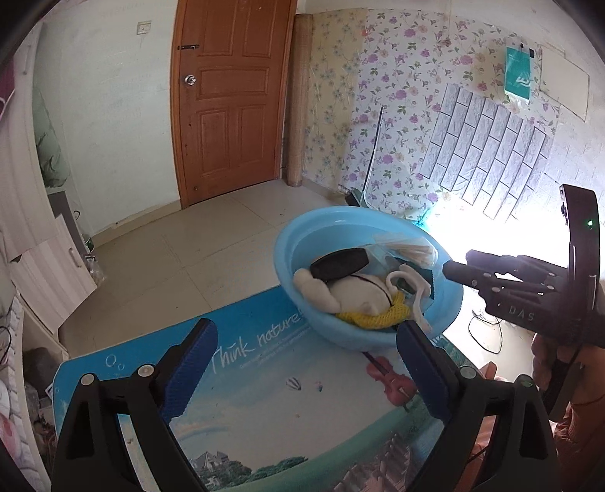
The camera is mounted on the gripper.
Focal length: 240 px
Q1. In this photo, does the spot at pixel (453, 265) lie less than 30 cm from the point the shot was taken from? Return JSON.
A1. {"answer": true}

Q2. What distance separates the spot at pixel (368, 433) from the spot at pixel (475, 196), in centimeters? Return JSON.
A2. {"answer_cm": 126.5}

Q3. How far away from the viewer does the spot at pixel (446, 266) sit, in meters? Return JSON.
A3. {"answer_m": 0.192}

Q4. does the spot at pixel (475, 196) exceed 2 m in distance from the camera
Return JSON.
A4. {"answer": false}

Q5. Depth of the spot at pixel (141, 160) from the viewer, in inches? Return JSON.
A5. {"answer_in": 44.3}

